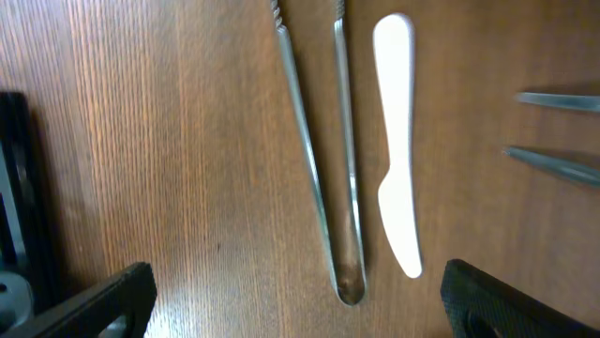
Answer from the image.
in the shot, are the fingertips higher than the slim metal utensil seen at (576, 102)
No.
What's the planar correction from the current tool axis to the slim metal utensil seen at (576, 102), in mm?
Move 185 mm right and 24 mm up.
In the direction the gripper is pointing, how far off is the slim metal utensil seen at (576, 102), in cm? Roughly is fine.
The slim metal utensil seen at (576, 102): 13 cm.
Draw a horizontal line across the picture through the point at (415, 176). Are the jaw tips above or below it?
The jaw tips appear below the point at (415, 176) in the picture.
